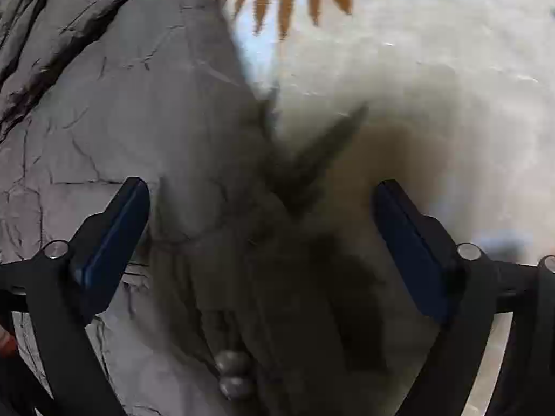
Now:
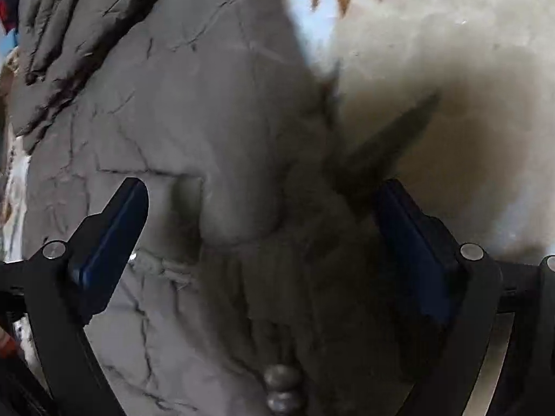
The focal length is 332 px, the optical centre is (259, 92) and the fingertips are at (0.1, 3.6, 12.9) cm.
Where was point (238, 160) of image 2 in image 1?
[187, 169]
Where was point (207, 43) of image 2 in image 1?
[160, 63]
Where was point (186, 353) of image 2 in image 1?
[142, 352]
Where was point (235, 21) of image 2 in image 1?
[185, 43]
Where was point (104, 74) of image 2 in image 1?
[59, 91]
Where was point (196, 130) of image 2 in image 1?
[148, 143]
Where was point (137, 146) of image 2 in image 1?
[91, 159]
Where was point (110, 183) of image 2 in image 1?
[64, 195]
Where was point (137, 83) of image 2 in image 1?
[91, 100]
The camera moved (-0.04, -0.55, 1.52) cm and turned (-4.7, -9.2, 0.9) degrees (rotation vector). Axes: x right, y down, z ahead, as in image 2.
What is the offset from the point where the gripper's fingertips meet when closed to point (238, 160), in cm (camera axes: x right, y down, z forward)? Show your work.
Same point in image 1: (187, 169)
Lens distortion: too large to triangulate
Estimated depth ≈ 12.1 cm
Right of the camera = (x - centre x) · depth / focal length = (238 - 259) · 12.1 / 332 = -0.8 cm
Down from the camera = (y - centre y) · depth / focal length = (160 - 92) · 12.1 / 332 = 2.5 cm
From the fingertips = (right, down, depth) - fingertips = (-0.8, 2.5, 12.1) - (0.1, 3.6, 12.9) = (-0.9, -1.1, -0.8) cm
Would closing now pinch that exact spot? maybe
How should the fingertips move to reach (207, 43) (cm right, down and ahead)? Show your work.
Same point in image 1: (160, 63)
Lens distortion: small
Without the rotation = (160, 63) rotated by (4.7, 9.2, -0.9) degrees = (215, 38)
Disparity in x = 215 - 207 = 8 px, too small to triangulate
Estimated depth ≈ 15.7 cm
Right of the camera = (x - centre x) · depth / focal length = (207 - 259) · 15.7 / 332 = -2.5 cm
Down from the camera = (y - centre y) · depth / focal length = (43 - 92) · 15.7 / 332 = -2.3 cm
From the fingertips = (right, down, depth) - fingertips = (-2.5, -2.3, 15.7) - (0.1, 3.6, 12.9) = (-2.6, -5.9, 2.8) cm
Would closing now pinch that exact spot? no
